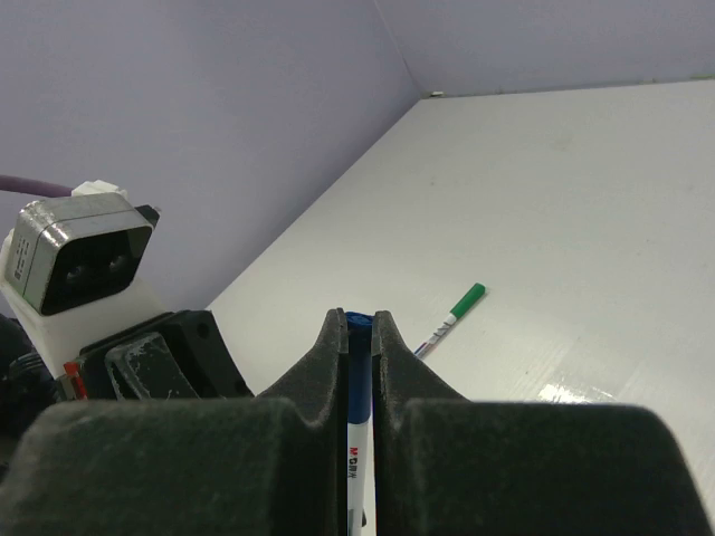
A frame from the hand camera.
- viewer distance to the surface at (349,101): 0.811 m.
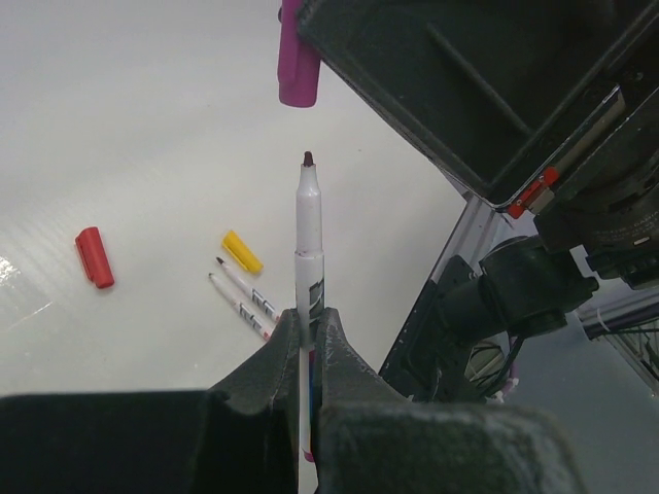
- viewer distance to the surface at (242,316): 0.313 m.
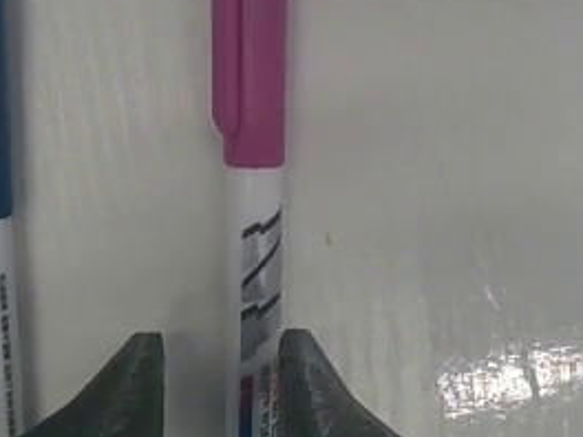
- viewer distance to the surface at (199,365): 0.162 m.
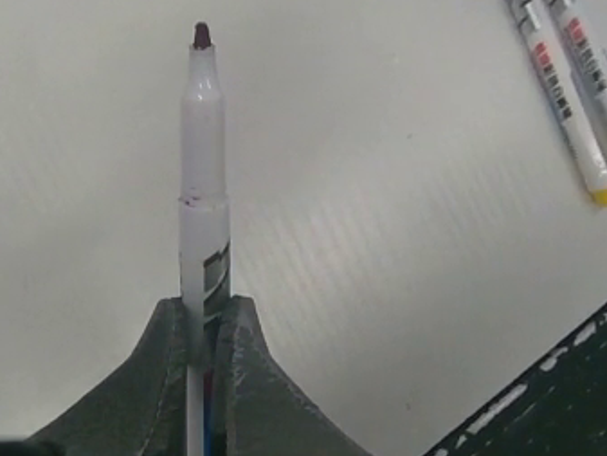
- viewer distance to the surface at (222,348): 0.116 m.
